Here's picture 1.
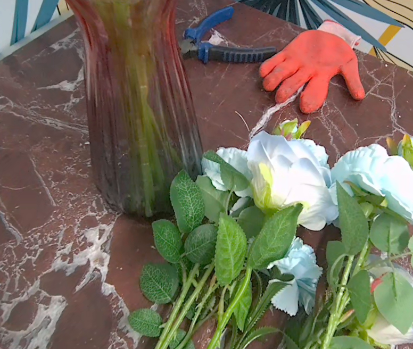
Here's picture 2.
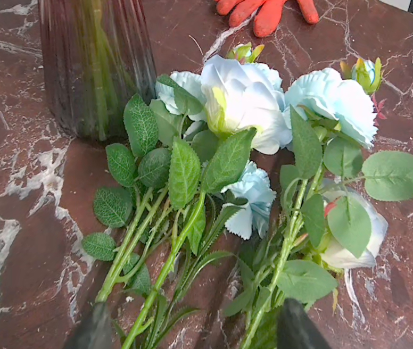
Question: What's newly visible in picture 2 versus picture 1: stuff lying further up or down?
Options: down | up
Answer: down

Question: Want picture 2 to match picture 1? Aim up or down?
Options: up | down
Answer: up

